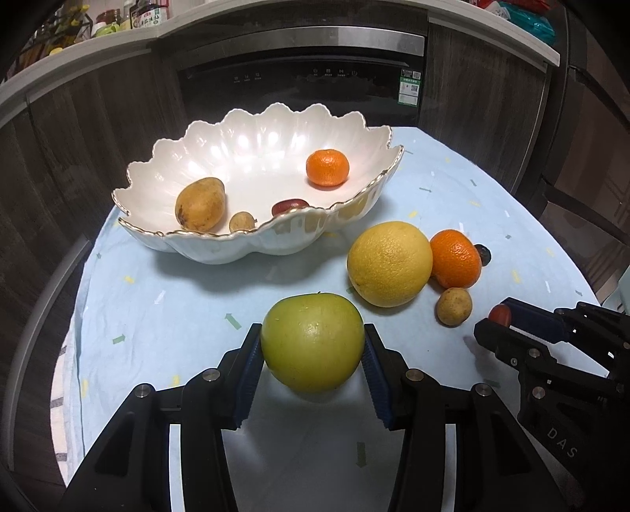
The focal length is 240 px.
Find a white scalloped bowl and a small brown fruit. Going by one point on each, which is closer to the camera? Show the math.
White scalloped bowl: pixel (221, 248), depth ≈ 13.1 cm
Small brown fruit: pixel (241, 221), depth ≈ 18.2 cm
Comparison: 13.1 < 18.2
Closer: white scalloped bowl
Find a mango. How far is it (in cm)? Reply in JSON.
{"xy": [200, 204], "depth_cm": 17.8}
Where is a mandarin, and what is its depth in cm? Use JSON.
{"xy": [328, 167], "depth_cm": 22.4}
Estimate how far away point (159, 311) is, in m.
0.158
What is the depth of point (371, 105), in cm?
42.6
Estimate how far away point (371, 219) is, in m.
0.220
